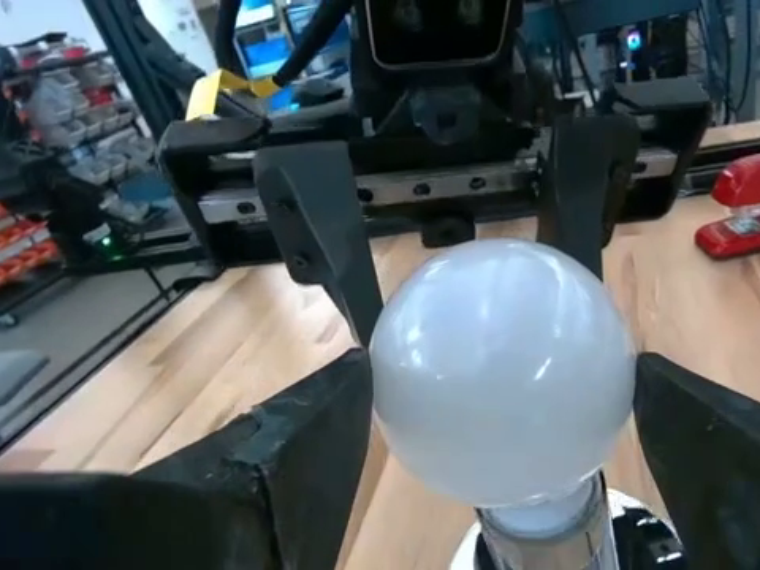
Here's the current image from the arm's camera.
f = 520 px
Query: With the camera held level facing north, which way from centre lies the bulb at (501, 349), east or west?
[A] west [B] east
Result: [B]
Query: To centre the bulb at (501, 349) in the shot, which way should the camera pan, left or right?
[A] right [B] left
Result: [A]
